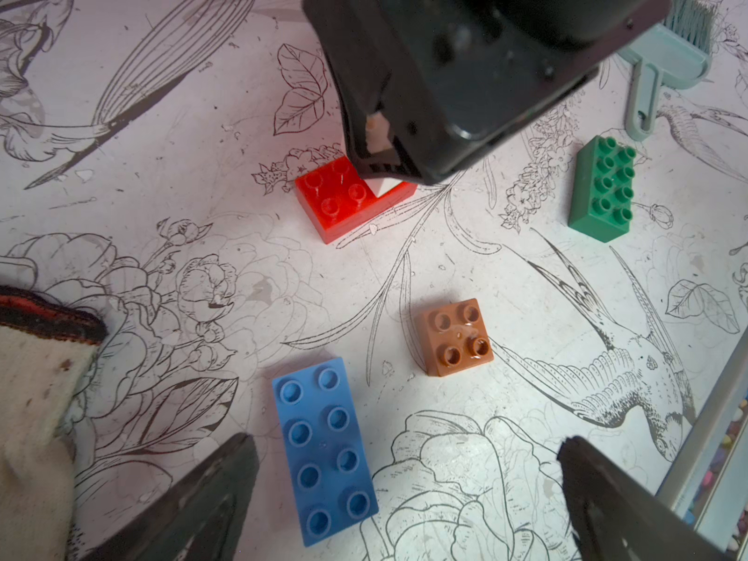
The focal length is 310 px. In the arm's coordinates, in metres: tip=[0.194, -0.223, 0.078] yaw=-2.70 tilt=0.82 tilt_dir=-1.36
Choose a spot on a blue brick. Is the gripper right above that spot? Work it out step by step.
Blue brick: at (314, 400)
Going straight down, the gripper lands at: (378, 426)
Gap right in the picture ~ -0.032 m
Gap up in the picture ~ 0.013 m
Picture right, in the arm's axes = (cos(yaw), sin(yaw)) = (cos(-2.70), sin(-2.70)) = (-0.904, -0.427)
Picture up, in the arm's axes = (-sin(yaw), cos(yaw)) = (0.427, -0.904)
Move = gap right * picture right + gap up * picture up = -0.032 * (-0.904, -0.427) + 0.013 * (0.427, -0.904) = (0.034, 0.002) m
Goal = tip + move = (0.194, -0.223) + (0.034, 0.002) = (0.228, -0.221) m
Length of the move = sqrt(0.034**2 + 0.002**2) = 0.034 m
Lined up (within 0.02 m)? 0.034 >= 0.02, so no
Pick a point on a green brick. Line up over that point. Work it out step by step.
Green brick: at (600, 215)
Going straight down, the gripper lands at: (378, 426)
Gap right in the picture ~ 0.144 m
Gap up in the picture ~ 0.119 m
Picture right, in the arm's axes = (cos(yaw), sin(yaw)) = (cos(-2.70), sin(-2.70)) = (-0.904, -0.427)
Picture up, in the arm's axes = (-sin(yaw), cos(yaw)) = (0.427, -0.904)
Move = gap right * picture right + gap up * picture up = 0.144 * (-0.904, -0.427) + 0.119 * (0.427, -0.904) = (-0.079, -0.169) m
Goal = tip + move = (0.194, -0.223) + (-0.079, -0.169) = (0.115, -0.392) m
Length of the move = sqrt((-0.079)**2 + (-0.169)**2) = 0.187 m
Lined up before the move (within 0.02 m)? 0.187 >= 0.02, so no
